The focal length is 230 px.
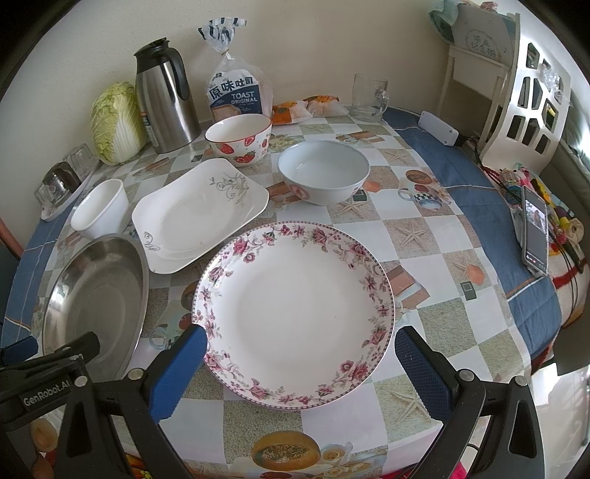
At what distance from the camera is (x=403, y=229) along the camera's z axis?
269mm

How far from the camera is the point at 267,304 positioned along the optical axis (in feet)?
0.706

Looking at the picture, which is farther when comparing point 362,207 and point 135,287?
point 362,207

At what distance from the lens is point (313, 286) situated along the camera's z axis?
22.4cm

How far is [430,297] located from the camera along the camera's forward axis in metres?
0.218

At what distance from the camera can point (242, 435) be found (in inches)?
5.82

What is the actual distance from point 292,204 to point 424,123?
18.46 inches

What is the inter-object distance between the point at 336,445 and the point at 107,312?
0.981 feet

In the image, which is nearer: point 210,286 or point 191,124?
point 210,286

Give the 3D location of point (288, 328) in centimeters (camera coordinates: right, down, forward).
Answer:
(-0.9, 6.3, 20.2)

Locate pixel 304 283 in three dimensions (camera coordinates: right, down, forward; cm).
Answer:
(0.5, 2.3, 22.7)

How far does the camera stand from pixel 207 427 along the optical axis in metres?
0.150

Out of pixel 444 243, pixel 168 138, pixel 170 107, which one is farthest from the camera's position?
pixel 168 138

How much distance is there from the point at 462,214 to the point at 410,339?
0.307 meters

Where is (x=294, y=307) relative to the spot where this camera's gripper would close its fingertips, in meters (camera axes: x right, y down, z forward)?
(-0.005, 0.009, 0.084)

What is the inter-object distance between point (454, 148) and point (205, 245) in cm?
58.3

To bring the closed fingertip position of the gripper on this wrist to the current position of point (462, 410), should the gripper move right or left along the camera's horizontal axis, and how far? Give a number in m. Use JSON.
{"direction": "right", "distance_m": 0.049}

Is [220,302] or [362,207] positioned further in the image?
[362,207]

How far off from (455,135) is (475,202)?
225 millimetres

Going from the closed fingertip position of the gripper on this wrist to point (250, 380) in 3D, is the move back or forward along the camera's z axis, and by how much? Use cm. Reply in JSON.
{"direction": "forward", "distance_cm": 3.9}

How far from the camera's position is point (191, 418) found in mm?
153

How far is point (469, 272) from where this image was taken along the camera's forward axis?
232 mm

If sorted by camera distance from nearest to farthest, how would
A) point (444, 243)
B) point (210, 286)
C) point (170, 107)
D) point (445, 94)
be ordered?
point (210, 286) < point (444, 243) < point (170, 107) < point (445, 94)

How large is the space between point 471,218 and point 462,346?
0.702 feet

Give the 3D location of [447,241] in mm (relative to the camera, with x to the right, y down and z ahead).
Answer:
(200, -25, 258)

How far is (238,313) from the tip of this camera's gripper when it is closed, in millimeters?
101

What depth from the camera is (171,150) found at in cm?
41.8
